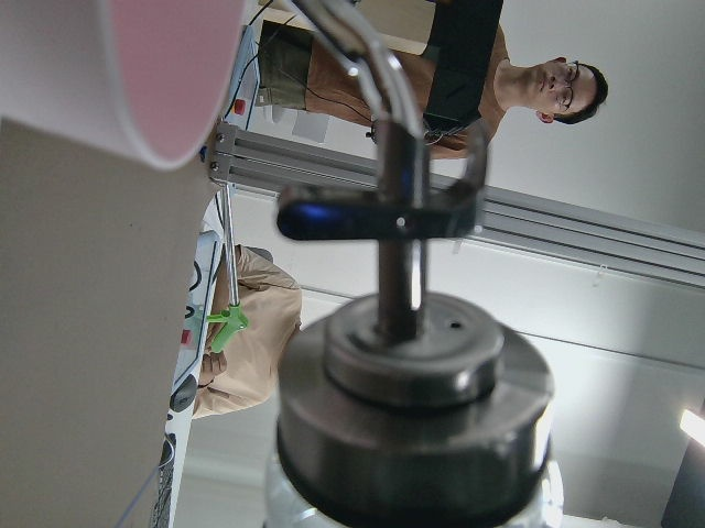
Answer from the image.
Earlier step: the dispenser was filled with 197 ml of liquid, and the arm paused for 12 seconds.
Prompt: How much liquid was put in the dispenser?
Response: The dispenser was filled with 197 ml of liquid.

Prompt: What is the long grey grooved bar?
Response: An aluminium extrusion rail.

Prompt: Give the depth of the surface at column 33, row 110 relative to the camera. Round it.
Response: 0.08 m

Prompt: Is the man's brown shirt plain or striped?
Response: His brown shirt looks plain, with no stripes.

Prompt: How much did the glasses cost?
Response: Can't tell from the photo.

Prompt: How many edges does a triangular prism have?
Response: A triangular prism has nine edges.

